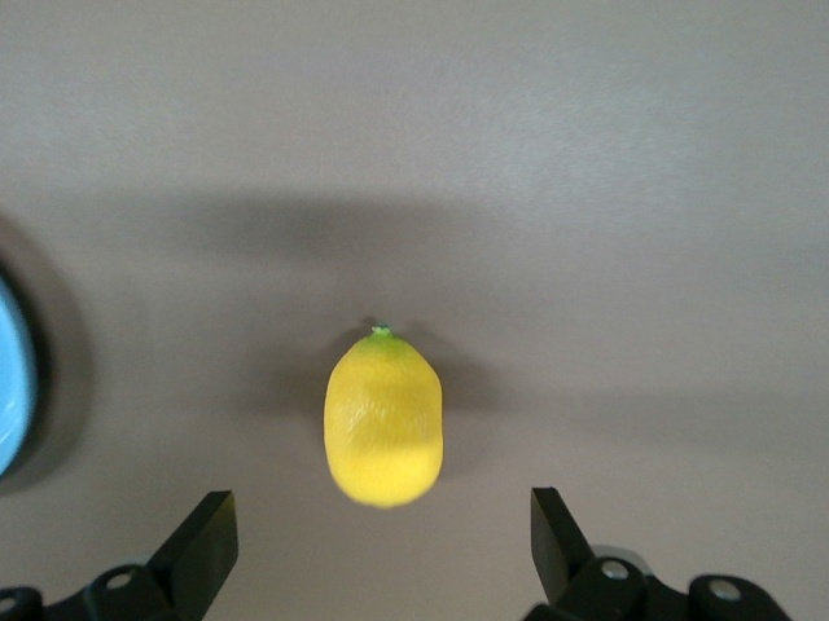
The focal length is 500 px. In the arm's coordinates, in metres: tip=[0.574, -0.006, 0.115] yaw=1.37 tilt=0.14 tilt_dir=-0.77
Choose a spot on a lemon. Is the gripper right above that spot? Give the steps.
Lemon: pixel (384, 397)
Where the gripper would land: (403, 412)
Offset right in the image ≈ -0.008 m
Offset up in the image ≈ 0.006 m
Image right, in the arm's axes = (cos(yaw), sin(yaw)) = (cos(1.37), sin(1.37)) = (0.199, 0.980)
Image up, in the arm's axes = (-sin(yaw), cos(yaw)) = (-0.980, 0.199)
Move = offset right * image right + offset up * image up = -0.008 * (0.199, 0.980) + 0.006 * (-0.980, 0.199) = (-0.007, -0.007) m
Goal = tip + move = (0.574, -0.006) + (-0.007, -0.007) = (0.567, -0.013) m
Distance to move = sqrt((-0.007)^2 + (-0.007)^2) = 0.010 m
Lined up (within 0.02 m)? 0.010 < 0.02, so yes
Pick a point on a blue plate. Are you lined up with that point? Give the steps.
Blue plate: pixel (18, 365)
Where the gripper would land: (403, 412)
Offset right in the image ≈ -0.223 m
Offset up in the image ≈ 0.005 m
Image right, in the arm's axes = (cos(yaw), sin(yaw)) = (cos(1.37), sin(1.37)) = (0.199, 0.980)
Image up, in the arm's axes = (-sin(yaw), cos(yaw)) = (-0.980, 0.199)
Move = offset right * image right + offset up * image up = -0.223 * (0.199, 0.980) + 0.005 * (-0.980, 0.199) = (-0.049, -0.218) m
Goal = tip + move = (0.574, -0.006) + (-0.049, -0.218) = (0.525, -0.224) m
Distance to move = sqrt((-0.049)^2 + (-0.218)^2) = 0.223 m
Lined up (within 0.02 m)? 0.223 >= 0.02, so no
